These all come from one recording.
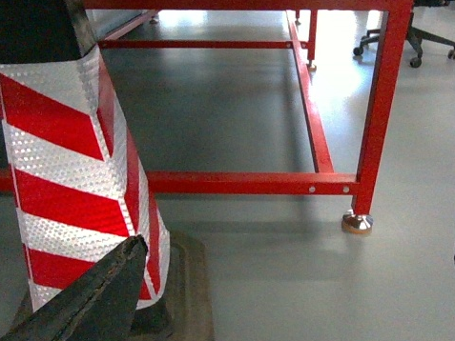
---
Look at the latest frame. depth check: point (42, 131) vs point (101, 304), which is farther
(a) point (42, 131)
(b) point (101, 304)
a

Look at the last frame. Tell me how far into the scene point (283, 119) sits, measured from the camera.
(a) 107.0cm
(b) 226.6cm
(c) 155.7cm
c

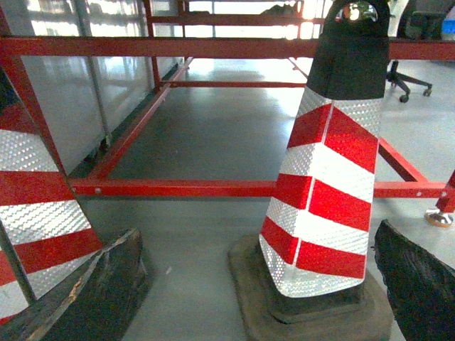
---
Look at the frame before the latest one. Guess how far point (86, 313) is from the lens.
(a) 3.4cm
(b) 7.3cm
b

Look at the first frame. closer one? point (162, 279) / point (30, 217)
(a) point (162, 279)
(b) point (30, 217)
b

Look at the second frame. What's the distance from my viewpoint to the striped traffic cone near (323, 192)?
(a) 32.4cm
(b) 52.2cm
b

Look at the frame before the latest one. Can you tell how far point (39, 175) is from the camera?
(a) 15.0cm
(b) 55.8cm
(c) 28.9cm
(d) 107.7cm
b

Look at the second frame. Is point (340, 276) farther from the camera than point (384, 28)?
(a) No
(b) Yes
b

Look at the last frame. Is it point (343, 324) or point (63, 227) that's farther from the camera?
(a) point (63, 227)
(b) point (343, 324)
b

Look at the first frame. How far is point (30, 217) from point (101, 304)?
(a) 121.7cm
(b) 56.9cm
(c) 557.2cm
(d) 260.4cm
b

